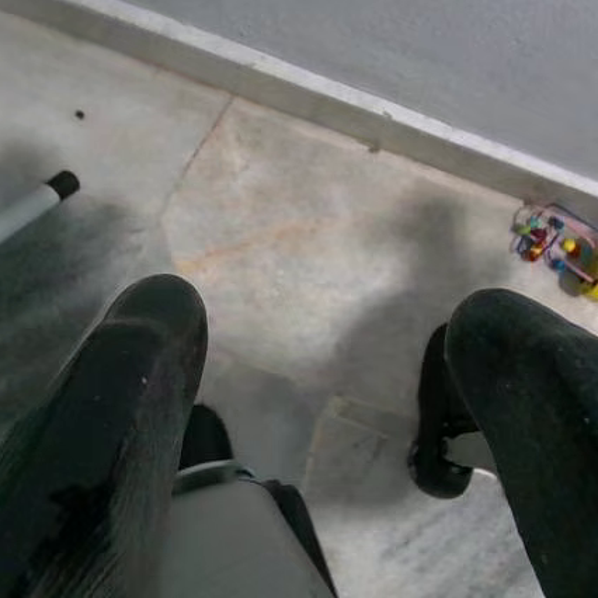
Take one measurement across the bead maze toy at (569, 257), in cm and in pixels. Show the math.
Physical size ≈ 7.5 cm
Endpoints: (560, 280), (584, 220)
Size in the image = √((584 - 560)² + (280 - 220)²) = 65 px
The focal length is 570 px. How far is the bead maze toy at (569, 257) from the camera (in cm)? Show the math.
Distance = focal length · physical size / size in the image = 570 · 7.5 / 65 = 65.8 cm
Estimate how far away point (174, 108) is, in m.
0.669
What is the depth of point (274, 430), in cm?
63.6
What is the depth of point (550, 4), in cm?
37.9
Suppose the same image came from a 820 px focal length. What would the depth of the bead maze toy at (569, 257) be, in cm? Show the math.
Distance = focal length · physical size / size in the image = 820 · 7.5 / 65 = 94.6 cm
